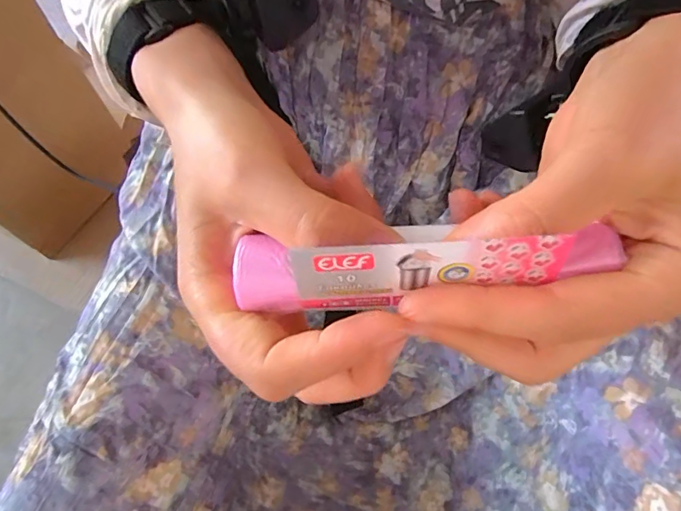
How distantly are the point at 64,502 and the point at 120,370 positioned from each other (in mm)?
76

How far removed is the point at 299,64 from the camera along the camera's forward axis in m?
0.299

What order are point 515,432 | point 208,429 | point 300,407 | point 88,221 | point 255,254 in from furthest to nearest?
1. point 88,221
2. point 300,407
3. point 515,432
4. point 208,429
5. point 255,254

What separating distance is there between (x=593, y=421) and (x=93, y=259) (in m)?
0.976

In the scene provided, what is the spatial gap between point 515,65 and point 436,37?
58 mm

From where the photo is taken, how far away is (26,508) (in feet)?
0.836

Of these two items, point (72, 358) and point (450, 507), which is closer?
point (72, 358)

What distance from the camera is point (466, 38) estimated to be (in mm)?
283

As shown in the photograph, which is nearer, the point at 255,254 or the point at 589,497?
the point at 255,254

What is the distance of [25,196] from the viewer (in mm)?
840

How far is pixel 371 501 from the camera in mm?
410

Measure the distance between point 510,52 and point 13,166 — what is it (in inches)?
34.29

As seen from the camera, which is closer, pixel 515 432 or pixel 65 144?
pixel 515 432

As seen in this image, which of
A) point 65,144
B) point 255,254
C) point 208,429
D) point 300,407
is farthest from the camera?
point 65,144

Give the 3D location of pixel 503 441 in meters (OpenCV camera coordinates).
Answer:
(0.132, 0.150, 0.366)

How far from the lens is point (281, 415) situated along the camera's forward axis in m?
0.400

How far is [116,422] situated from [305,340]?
7.79 inches

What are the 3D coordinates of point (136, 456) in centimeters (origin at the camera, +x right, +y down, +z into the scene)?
(-12.4, 12.2, 27.6)

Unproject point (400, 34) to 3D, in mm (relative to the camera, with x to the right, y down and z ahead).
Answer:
(37, -135, 278)

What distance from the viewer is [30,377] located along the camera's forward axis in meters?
0.844

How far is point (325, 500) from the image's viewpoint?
405 mm

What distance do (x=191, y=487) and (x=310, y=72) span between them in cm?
29.2

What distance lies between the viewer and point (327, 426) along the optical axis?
0.436 meters
